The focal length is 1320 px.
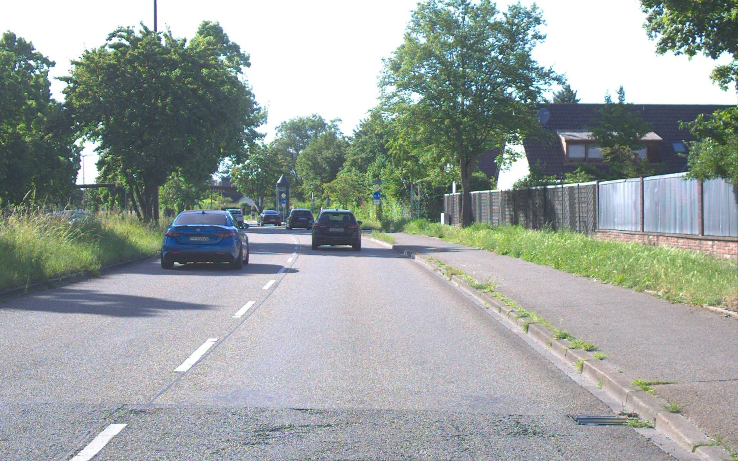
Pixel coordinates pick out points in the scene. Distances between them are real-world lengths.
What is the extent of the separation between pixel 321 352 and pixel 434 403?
3.72 metres

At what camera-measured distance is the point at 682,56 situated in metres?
15.8

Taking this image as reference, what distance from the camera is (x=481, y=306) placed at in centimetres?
2120

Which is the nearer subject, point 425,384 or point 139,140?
point 425,384

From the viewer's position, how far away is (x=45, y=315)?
18148 mm

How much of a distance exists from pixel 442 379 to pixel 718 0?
190 inches

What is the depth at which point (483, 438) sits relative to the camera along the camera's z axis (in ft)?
29.6

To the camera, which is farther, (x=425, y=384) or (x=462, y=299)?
(x=462, y=299)

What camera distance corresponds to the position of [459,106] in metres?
56.2

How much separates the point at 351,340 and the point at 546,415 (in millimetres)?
5534

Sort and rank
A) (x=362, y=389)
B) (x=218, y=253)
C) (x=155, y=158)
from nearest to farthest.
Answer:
(x=362, y=389) < (x=218, y=253) < (x=155, y=158)

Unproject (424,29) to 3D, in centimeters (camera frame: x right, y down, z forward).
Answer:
(263, -882, 5946)

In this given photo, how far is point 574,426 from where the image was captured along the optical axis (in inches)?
379

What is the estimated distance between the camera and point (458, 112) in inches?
2289

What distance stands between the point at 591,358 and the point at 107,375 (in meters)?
4.70

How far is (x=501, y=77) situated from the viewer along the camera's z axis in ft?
189

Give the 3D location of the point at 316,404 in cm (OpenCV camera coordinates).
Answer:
(-39, 141, 1042)

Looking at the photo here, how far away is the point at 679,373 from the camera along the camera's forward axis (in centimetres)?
1166

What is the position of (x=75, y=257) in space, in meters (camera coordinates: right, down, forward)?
(-5.59, 0.61, 25.32)

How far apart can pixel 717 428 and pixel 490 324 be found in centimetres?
927

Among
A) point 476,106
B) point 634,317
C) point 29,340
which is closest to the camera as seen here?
point 29,340

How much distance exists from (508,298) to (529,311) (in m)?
2.75

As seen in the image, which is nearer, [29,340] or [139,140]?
[29,340]
